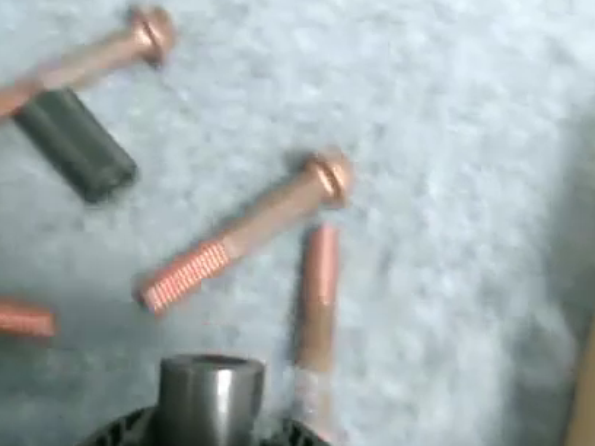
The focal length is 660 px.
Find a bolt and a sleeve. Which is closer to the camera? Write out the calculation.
Bolt: pixel (245, 231), depth ≈ 18.4 cm
Sleeve: pixel (209, 389), depth ≈ 10.6 cm
Depths: 10.6 < 18.4
Closer to the camera: sleeve
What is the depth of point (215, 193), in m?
0.197
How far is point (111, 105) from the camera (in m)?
0.202
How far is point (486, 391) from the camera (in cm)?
19.0
